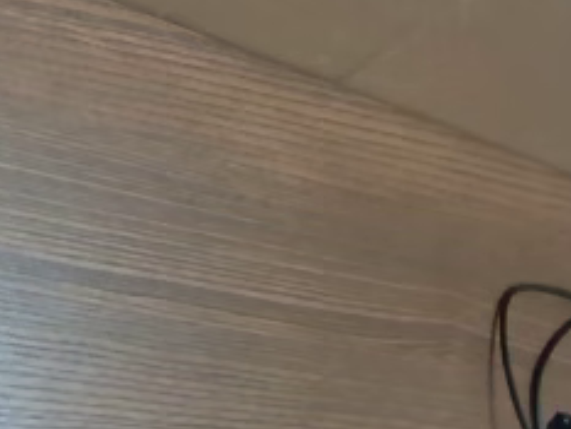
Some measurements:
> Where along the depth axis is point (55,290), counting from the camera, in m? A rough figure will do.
Approximately 0.37 m.
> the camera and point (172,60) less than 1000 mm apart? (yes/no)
Yes.
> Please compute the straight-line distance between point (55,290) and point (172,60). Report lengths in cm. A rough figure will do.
Approximately 16 cm.
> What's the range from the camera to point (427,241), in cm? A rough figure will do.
Approximately 56 cm.
